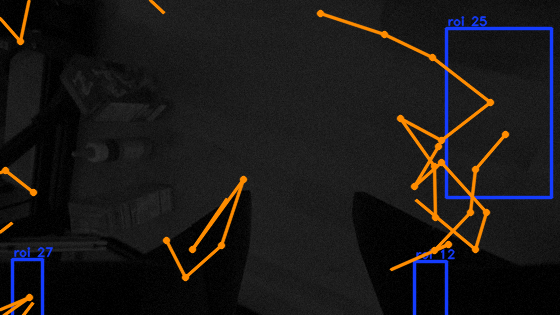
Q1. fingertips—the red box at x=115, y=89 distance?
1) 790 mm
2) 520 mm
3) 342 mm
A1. 3

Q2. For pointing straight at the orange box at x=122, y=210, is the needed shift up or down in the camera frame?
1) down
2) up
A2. 1

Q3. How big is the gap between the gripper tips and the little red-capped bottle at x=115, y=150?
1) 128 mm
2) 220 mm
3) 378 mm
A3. 3

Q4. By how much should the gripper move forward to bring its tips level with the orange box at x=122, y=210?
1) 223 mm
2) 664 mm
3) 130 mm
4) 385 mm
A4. 1

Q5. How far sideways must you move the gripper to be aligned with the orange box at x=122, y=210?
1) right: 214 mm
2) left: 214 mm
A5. 2

